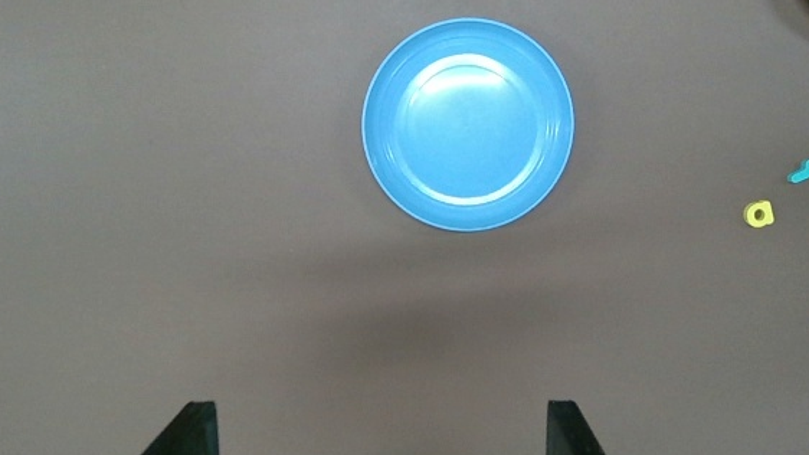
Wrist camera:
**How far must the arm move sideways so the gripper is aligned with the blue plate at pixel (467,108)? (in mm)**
Estimate: 56 mm to the right.

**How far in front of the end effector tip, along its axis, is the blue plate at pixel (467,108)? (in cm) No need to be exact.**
39 cm in the pointing direction.

